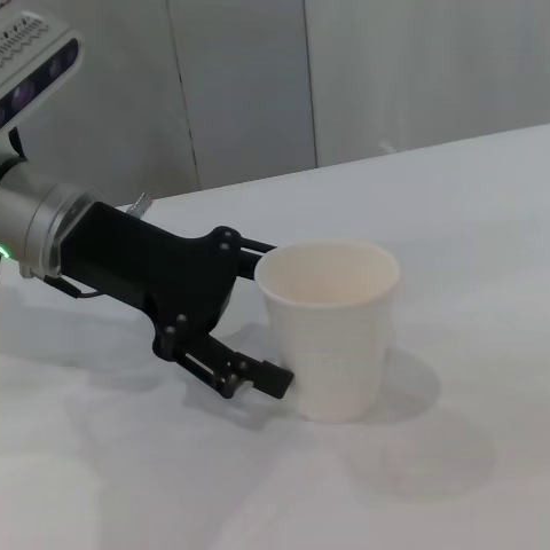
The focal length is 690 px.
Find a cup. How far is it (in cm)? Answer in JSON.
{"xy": [331, 327], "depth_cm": 34.4}
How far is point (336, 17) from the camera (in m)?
1.48
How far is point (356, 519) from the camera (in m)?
0.33
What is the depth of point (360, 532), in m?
0.32
